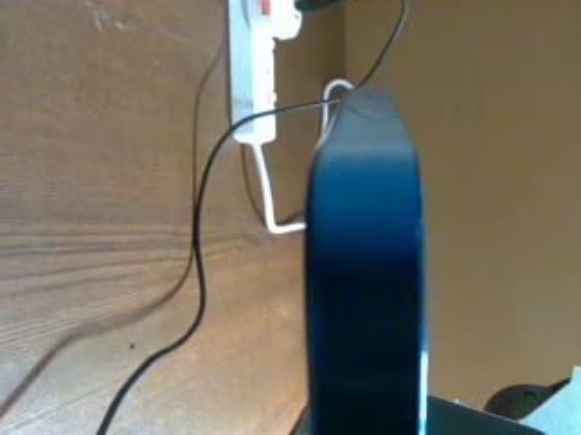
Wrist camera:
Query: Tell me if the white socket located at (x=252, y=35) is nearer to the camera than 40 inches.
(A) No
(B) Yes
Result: (B)
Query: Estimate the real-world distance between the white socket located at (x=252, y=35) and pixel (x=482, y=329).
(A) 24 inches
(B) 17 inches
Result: (A)
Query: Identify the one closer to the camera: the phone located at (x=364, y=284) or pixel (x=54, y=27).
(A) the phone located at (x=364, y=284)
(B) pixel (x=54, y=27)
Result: (A)
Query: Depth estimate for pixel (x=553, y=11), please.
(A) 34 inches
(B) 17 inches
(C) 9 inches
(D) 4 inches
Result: (A)
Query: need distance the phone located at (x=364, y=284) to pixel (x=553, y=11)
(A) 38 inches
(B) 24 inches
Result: (A)
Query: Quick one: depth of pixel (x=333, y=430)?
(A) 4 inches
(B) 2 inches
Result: (B)
